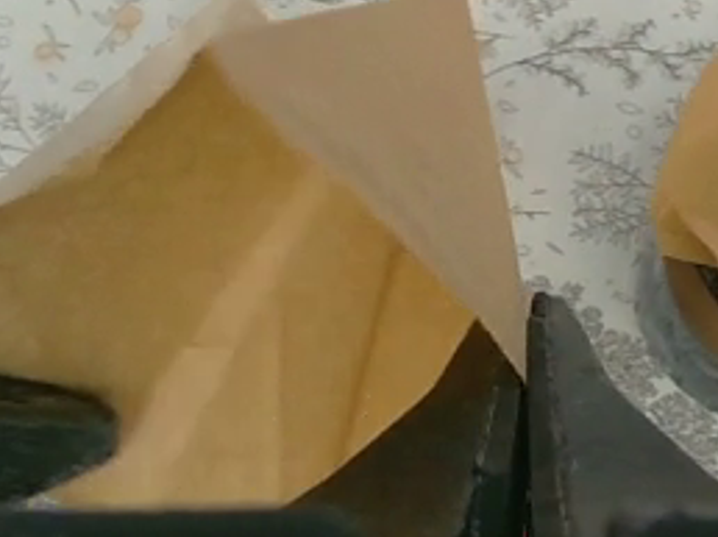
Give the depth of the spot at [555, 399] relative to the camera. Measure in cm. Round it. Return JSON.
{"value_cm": 10}
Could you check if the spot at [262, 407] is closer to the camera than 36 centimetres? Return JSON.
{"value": true}
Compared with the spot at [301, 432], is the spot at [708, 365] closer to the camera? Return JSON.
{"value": false}
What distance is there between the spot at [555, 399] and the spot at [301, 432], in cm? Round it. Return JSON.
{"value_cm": 7}
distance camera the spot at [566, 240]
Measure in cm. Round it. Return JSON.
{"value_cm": 47}
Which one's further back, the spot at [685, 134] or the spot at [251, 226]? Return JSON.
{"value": "spot at [685, 134]"}
